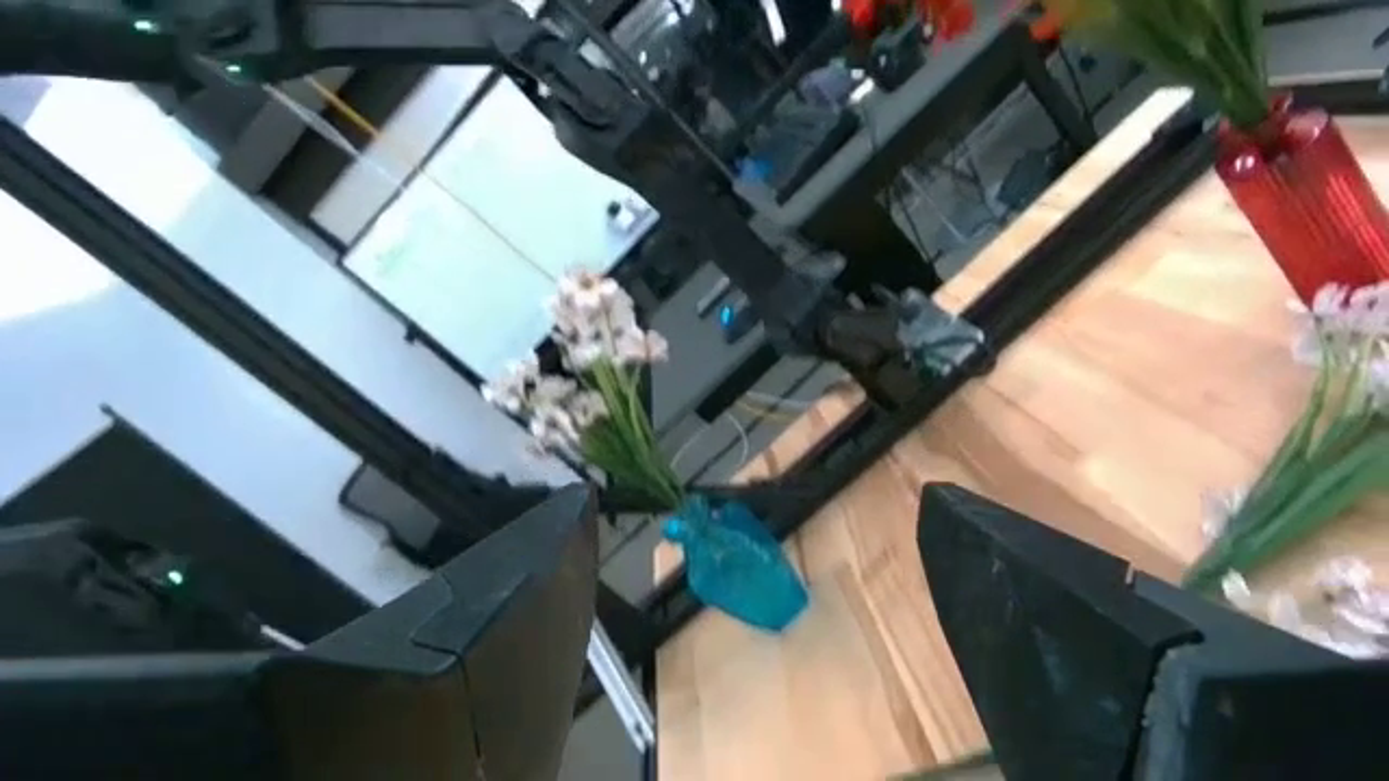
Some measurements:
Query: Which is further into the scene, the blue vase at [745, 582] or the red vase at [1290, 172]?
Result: blue vase
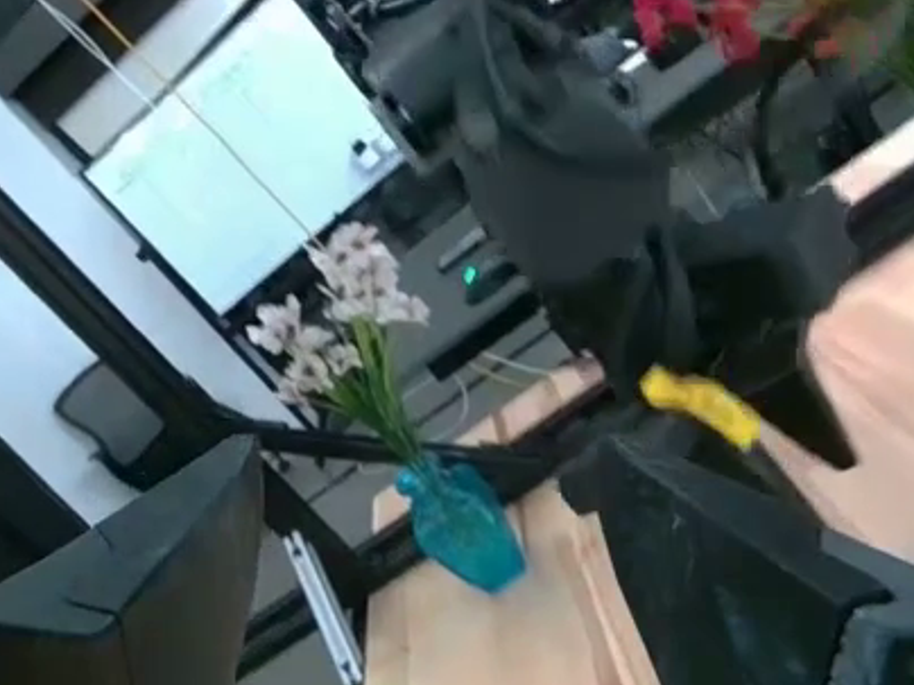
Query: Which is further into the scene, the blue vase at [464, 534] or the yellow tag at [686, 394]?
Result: blue vase
